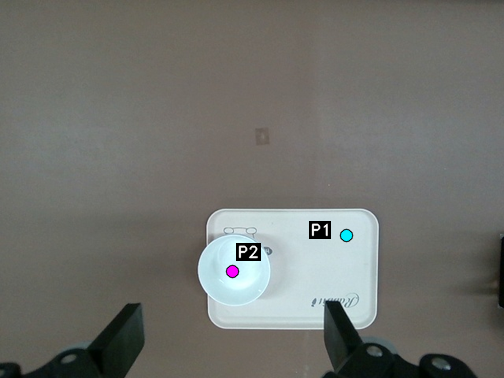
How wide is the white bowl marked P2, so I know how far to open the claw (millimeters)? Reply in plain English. Close to 119mm.
